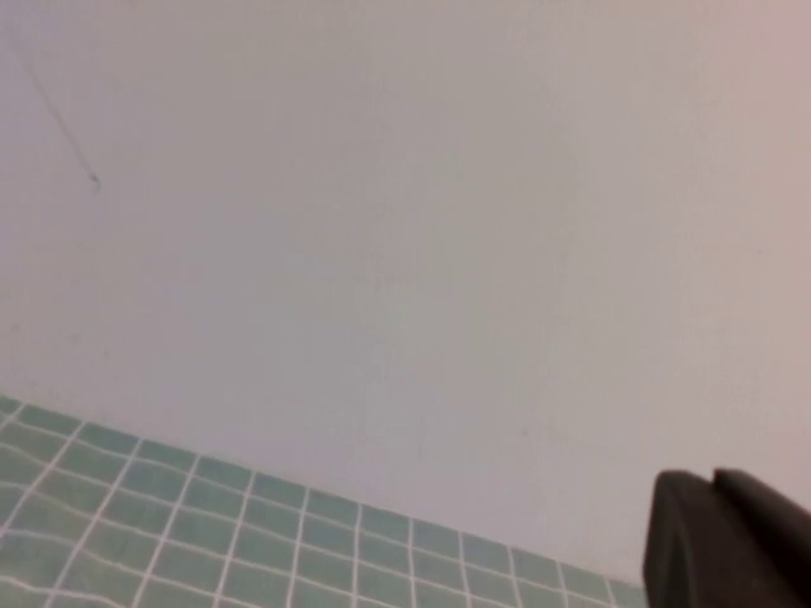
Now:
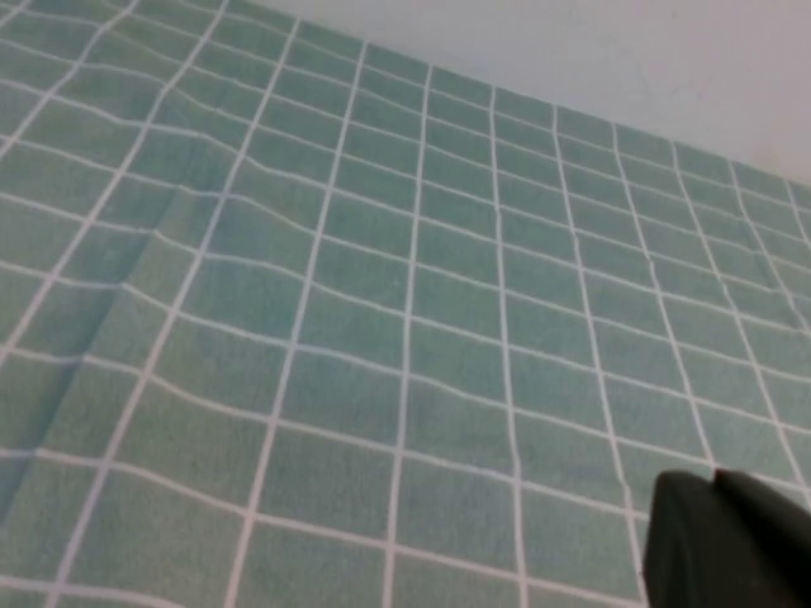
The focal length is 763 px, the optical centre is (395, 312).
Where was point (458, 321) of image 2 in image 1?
out of view
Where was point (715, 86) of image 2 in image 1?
[537, 506]
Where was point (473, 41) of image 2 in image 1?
[342, 470]
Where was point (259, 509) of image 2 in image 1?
out of view
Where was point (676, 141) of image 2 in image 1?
[512, 546]
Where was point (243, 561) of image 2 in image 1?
out of view
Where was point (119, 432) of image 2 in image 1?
out of view
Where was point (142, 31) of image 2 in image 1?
[62, 487]
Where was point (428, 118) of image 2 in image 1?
[301, 546]
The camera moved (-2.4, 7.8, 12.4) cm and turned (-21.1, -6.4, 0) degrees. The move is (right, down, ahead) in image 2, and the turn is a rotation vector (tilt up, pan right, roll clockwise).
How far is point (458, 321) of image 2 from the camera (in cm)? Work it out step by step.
Same point in image 1: out of view, so can't triangulate
Depth by eye ~ 35.7 cm
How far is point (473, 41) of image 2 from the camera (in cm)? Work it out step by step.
Same point in image 1: (342, 470)
Lens distortion: small
Without the rotation = (342, 470) rotated by (21.1, 6.4, 0) degrees = (428, 185)
Parallax in y = 185 - 41 = 144 px
Pixels from centre = 185 - 312 = -127 px
Depth = (focal length * move down - pixels from centre * move ahead) / parallax = (763 * 7.8 - (-127) * 12.4) / 144 = (5951.4 - (-1574.8)) / 144 = 7526.2 / 144 = 52.3 cm
